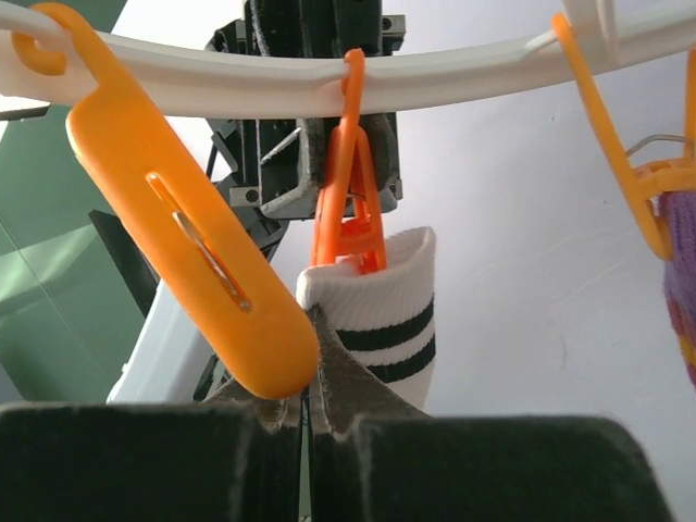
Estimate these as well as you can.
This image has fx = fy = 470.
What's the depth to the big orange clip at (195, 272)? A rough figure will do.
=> Its depth is about 0.08 metres.
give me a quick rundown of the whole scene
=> Orange clips hang from a curved white plastic bar, with a white sock with dark stripes on one and a purple knitted item on another at the right. Dark gripper fingers reach in from the bottom, and there's black and grey machinery behind the bar. The background is a pale plain surface with a green area on the left.
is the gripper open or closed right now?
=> closed, or very nearly
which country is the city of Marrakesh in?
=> Morocco
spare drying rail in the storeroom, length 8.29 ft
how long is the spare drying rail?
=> The spare drying rail is 8.29 ft long.
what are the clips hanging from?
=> They're hanging from a curved white plastic bar, like part of a laundry drying hanger.
